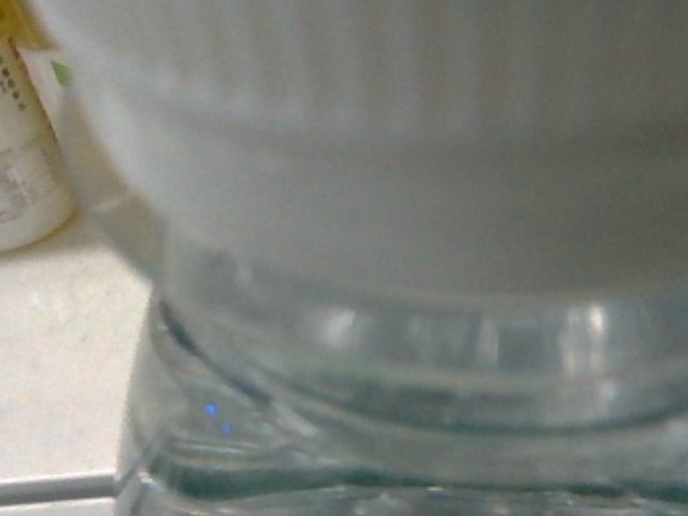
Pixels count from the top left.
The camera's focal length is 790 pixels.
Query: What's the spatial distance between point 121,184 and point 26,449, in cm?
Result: 11.4
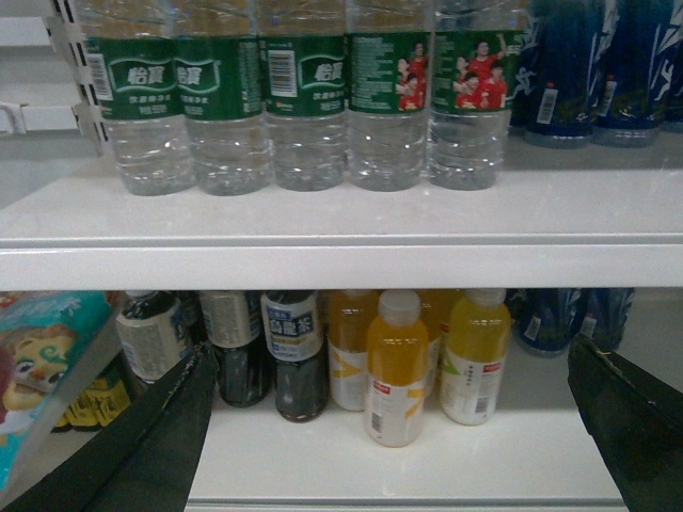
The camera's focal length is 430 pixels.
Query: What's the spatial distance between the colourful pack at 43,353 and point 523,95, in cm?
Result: 62.3
